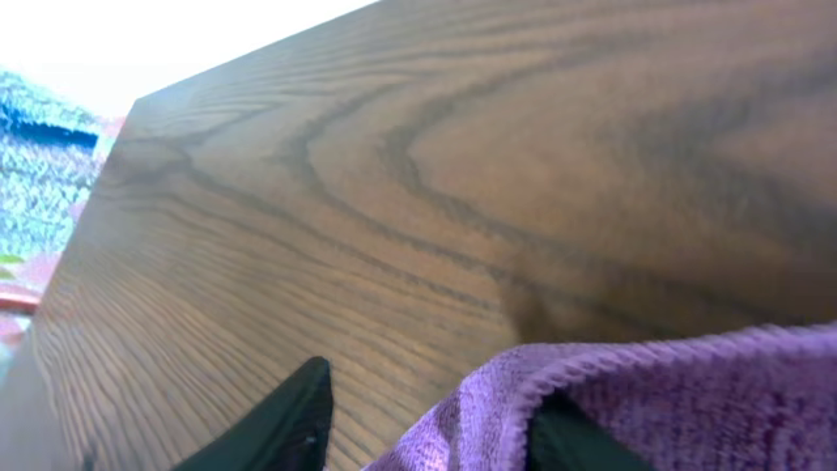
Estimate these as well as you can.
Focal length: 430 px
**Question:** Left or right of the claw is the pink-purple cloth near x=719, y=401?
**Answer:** right

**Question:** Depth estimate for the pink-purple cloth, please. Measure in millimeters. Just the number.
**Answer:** 86

